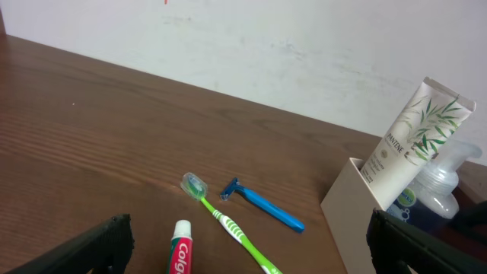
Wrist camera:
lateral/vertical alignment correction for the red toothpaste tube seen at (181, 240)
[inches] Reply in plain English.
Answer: Shift it 2.4 inches to the left and 4.8 inches down.
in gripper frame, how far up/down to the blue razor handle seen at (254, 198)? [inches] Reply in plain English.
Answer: The up/down move of the end effector in its own frame that lines it up with the blue razor handle seen at (254, 198) is 5.6 inches down.
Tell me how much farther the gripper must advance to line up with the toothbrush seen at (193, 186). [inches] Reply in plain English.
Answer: Approximately 7.3 inches.
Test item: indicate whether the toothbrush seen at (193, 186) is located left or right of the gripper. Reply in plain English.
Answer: I'm going with left.
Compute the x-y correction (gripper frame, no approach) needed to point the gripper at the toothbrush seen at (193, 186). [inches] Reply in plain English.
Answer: The sideways and vertical offset from the gripper's axis to the toothbrush seen at (193, 186) is 2.6 inches to the left and 4.8 inches down.
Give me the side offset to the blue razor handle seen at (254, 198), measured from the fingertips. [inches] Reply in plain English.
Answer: I'd say 0.5 inches to the right.
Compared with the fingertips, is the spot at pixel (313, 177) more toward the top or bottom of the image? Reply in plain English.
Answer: The spot at pixel (313, 177) is closer to the top edge than the fingertips.
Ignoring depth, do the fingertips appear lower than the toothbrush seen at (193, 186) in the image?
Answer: Yes.
